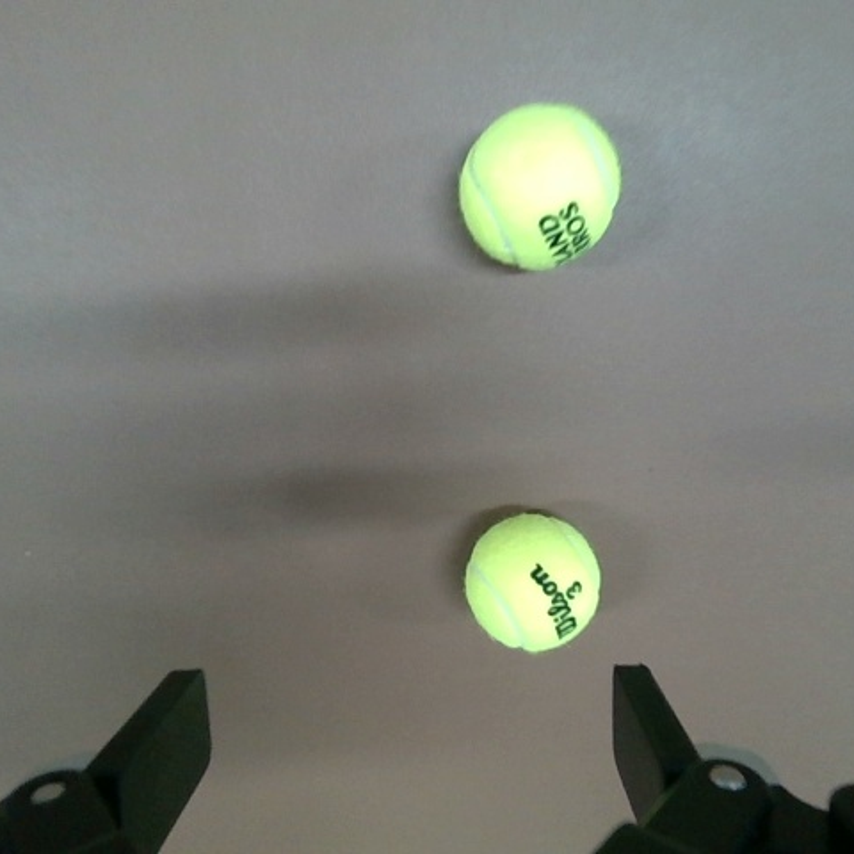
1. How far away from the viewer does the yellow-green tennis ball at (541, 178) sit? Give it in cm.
27.1 centimetres.
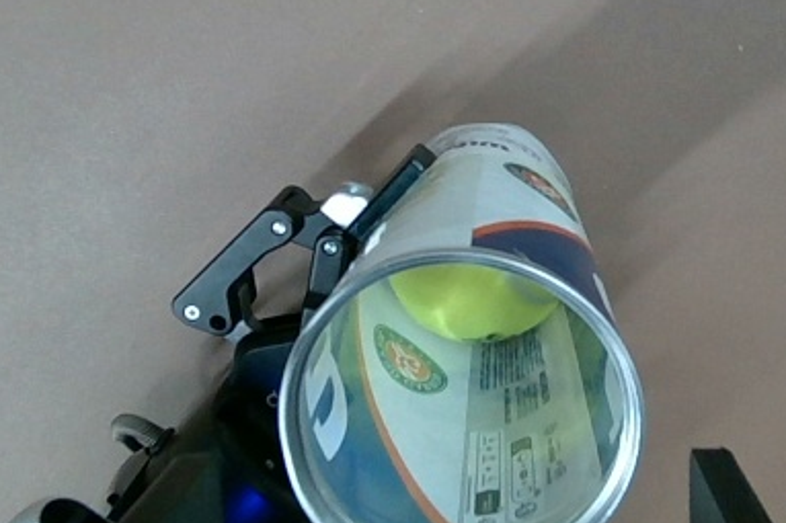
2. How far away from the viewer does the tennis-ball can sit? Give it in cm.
22.6 centimetres.
